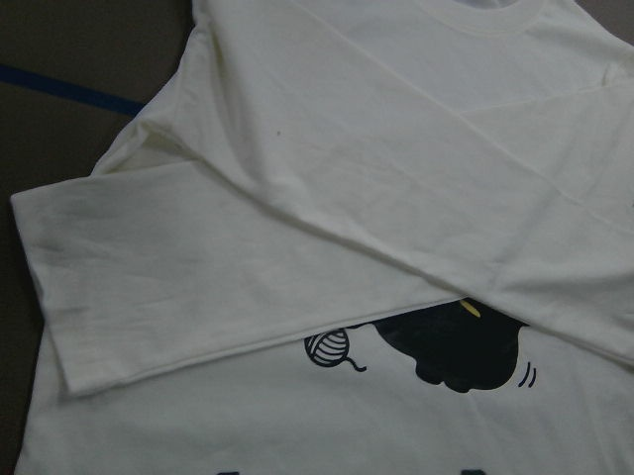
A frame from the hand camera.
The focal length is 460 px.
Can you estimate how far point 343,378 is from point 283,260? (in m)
0.086 m.

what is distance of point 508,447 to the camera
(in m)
0.340 m.

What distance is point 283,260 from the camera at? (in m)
0.298 m.

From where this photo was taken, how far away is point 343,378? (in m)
0.301 m.

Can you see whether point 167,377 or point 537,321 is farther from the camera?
Point 537,321.

